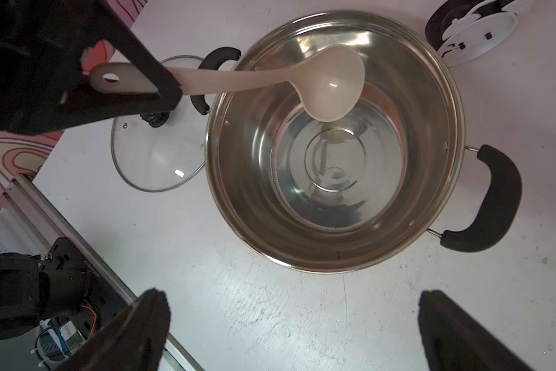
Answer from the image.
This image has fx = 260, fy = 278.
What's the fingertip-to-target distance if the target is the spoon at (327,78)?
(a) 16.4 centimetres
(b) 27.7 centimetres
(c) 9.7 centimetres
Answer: b
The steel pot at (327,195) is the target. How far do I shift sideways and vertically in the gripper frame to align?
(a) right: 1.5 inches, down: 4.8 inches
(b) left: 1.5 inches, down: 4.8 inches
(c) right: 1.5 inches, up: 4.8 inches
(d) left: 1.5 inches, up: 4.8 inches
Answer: a
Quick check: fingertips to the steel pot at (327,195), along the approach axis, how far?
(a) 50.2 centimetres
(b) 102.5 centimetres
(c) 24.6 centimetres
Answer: c
